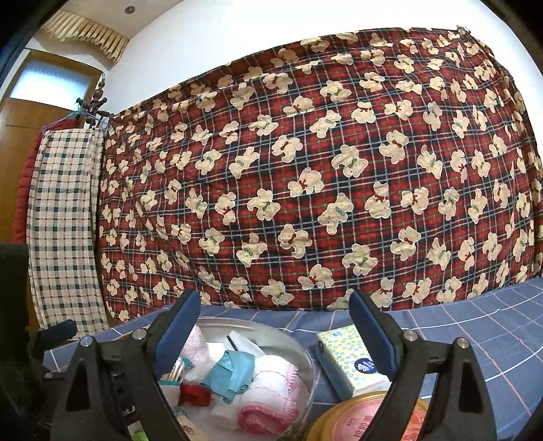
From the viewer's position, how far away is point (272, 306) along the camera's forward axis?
0.49 m

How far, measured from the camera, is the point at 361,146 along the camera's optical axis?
1.257ft

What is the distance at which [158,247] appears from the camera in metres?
0.62

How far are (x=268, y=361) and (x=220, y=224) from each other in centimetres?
35.4

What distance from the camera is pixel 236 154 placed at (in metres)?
0.48

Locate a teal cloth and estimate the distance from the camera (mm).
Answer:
(232, 373), 176 mm

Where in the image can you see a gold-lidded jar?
(360, 420)

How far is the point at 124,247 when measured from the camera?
644 mm

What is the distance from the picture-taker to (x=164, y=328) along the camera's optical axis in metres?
0.07

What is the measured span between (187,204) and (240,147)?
205 millimetres

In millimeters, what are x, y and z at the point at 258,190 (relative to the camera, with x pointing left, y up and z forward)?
(36, 98, 461)

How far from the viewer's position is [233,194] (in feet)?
1.57

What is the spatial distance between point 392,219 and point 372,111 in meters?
0.25

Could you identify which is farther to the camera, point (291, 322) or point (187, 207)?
point (187, 207)

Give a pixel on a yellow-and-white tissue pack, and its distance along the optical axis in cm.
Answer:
(350, 359), 19.0 cm

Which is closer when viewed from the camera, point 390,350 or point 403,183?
point 390,350

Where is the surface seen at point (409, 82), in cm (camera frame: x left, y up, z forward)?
(-34.3, 38.3, 33.6)

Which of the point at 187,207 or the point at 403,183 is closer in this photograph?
the point at 403,183

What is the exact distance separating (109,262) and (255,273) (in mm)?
686

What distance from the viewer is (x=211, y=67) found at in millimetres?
500
